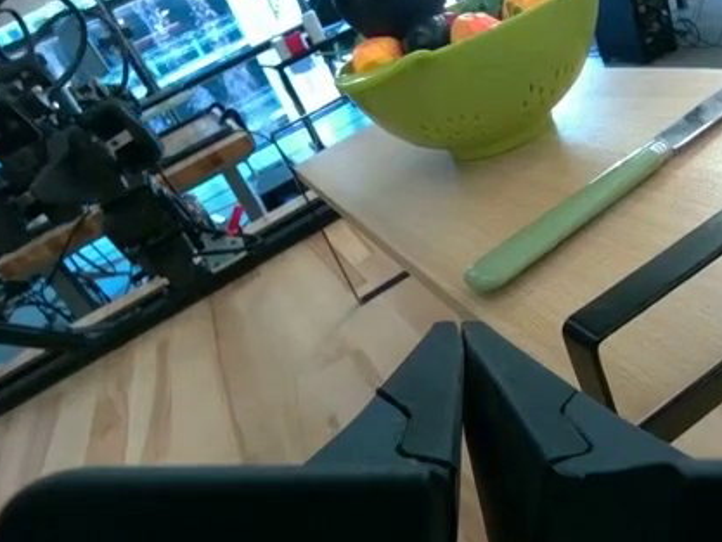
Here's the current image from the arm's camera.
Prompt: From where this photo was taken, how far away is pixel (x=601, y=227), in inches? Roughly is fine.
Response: approximately 8 inches

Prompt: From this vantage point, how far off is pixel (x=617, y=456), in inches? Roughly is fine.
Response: approximately 2 inches

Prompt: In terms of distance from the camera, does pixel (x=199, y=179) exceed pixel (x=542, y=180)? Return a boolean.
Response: true

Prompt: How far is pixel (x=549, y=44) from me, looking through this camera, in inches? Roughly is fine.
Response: approximately 10 inches

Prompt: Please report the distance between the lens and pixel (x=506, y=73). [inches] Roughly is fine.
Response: approximately 10 inches

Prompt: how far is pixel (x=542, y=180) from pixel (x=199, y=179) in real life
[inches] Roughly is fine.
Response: approximately 60 inches

